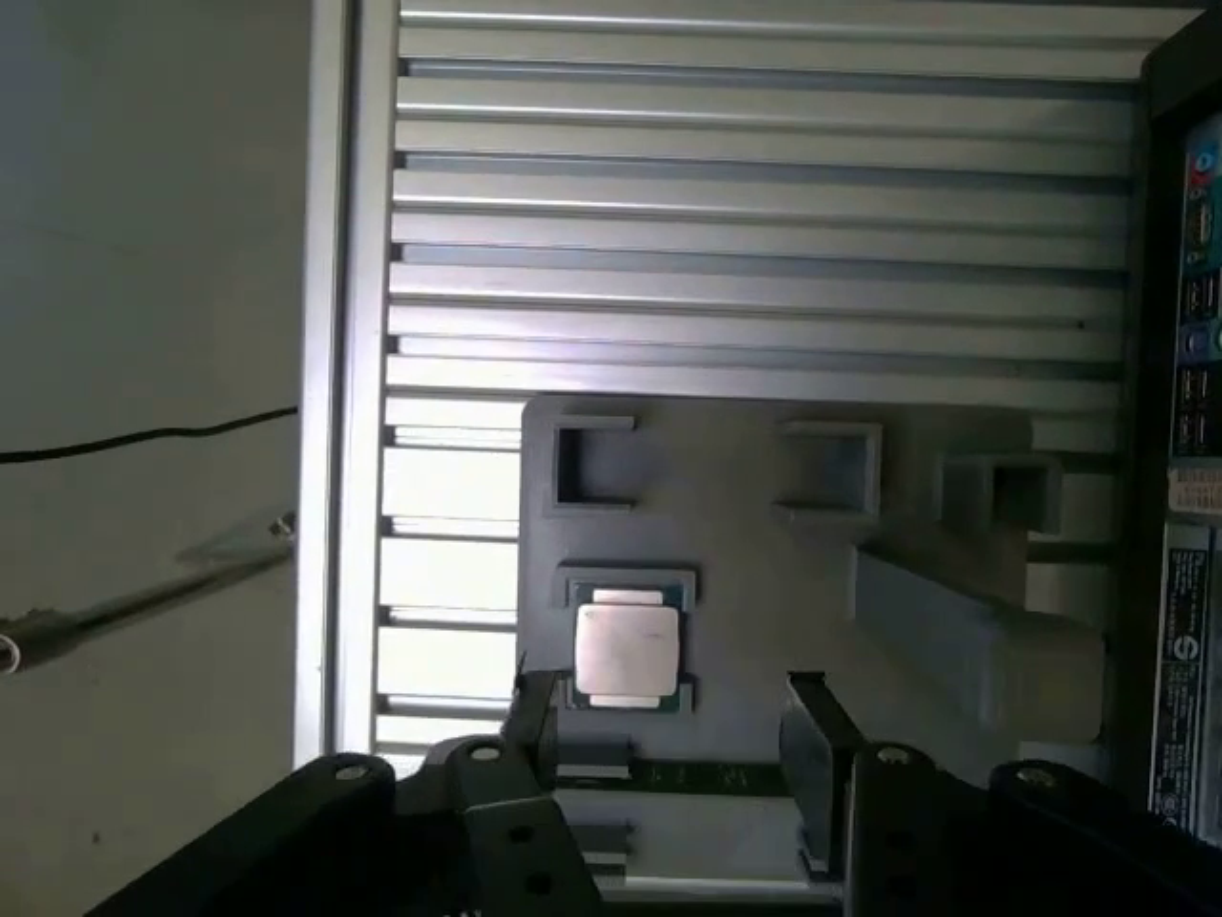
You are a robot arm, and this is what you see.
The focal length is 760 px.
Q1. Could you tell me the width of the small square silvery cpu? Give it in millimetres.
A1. It measures about 42 mm.

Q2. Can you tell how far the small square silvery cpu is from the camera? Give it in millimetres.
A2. That's 309 mm.

